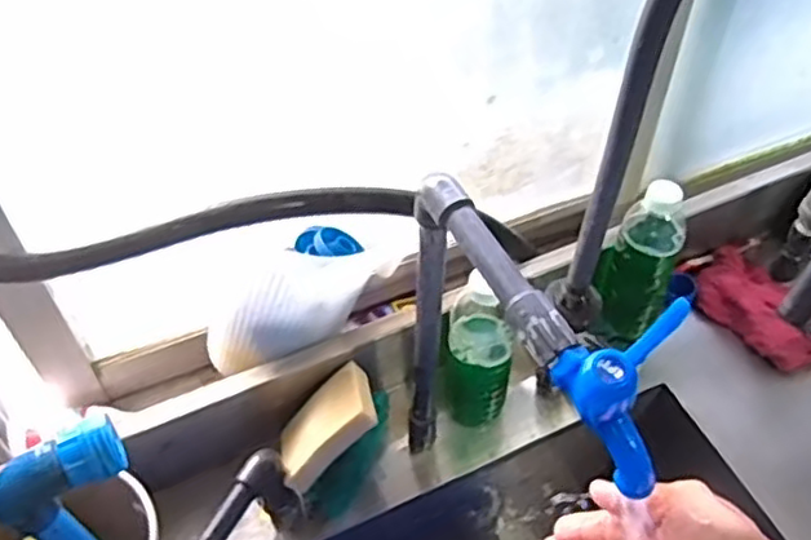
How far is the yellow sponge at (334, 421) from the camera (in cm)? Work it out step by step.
Edge pixels: (283, 469), (370, 384)
Real size ≈ 10.9 cm
Apparent size = √((370 − 283)² + (469 − 384)²) = 122 px
Focal length ≈ 790 px
Depth = focal length × real size / apparent size = 790 × 10.9 / 122 = 70.6 cm
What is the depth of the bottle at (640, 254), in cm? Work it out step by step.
Edge pixels: (664, 179), (612, 346)
Real size ≈ 17.5 cm
Apparent size = √((664 − 612)² + (346 − 179)²) = 175 px
Depth = focal length × real size / apparent size = 790 × 17.5 / 175 = 79.0 cm
